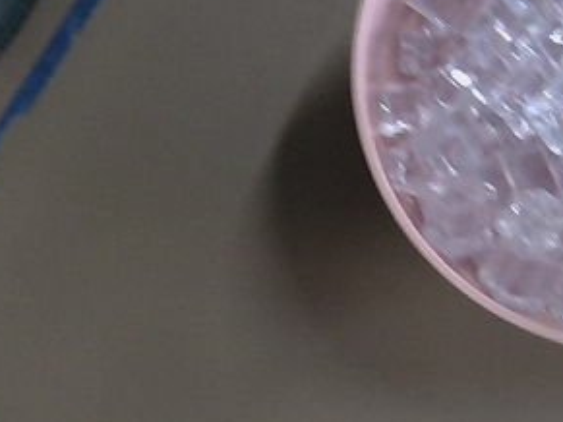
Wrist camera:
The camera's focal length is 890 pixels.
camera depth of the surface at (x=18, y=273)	39.2cm.
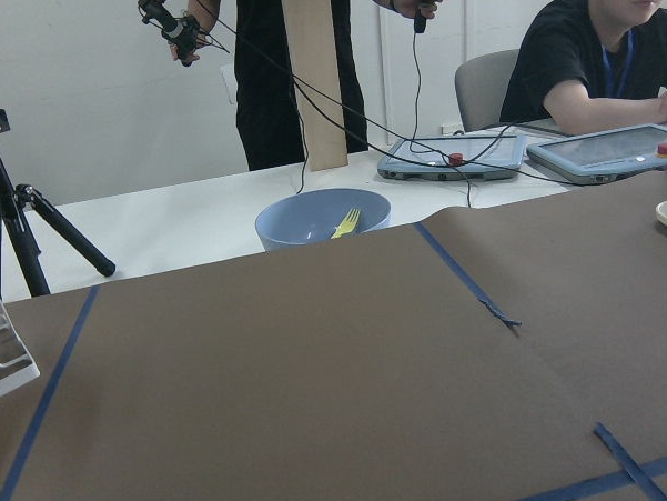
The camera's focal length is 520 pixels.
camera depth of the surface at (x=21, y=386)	45.6cm.
